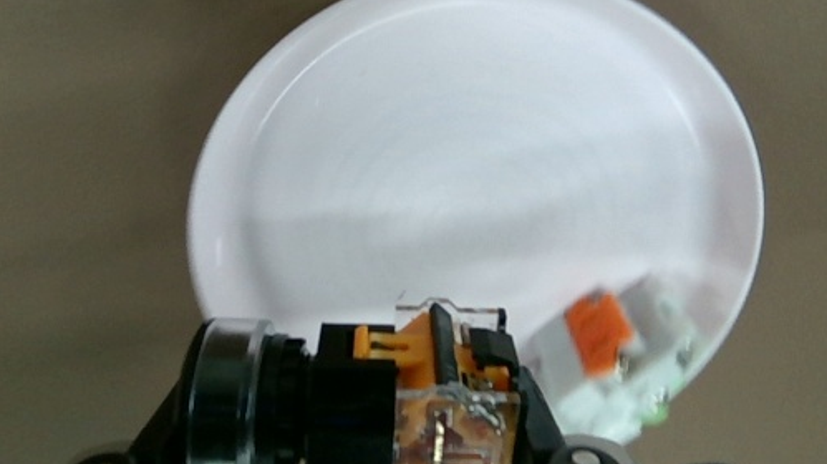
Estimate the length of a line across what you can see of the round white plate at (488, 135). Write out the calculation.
Actual span: about 17.0 cm
Edge pixels: (210, 138), (761, 184)
Span in the image = sqrt((761 - 210)^2 + (184 - 138)^2) = 553 px
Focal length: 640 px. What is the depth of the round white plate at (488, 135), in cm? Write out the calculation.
Distance from the camera = focal length * actual span / span in the image = 640 * 17.0 / 553 = 19.7 cm
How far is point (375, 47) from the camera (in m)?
0.196
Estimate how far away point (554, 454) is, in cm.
11.5
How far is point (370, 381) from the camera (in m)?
0.122
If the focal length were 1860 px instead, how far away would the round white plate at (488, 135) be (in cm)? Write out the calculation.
Distance from the camera = focal length * actual span / span in the image = 1860 * 17.0 / 553 = 57.2 cm
